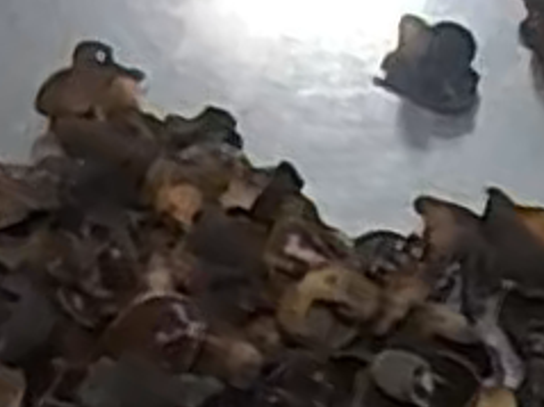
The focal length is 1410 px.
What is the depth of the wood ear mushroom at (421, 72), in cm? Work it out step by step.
Opposite edges: (381, 60), (478, 99)
True span ≈ 4.8 cm
Apparent span = √((478 − 381)² + (99 − 60)²) = 105 px
Depth = focal length × true span / apparent span = 1410 × 4.8 / 105 = 64.5 cm
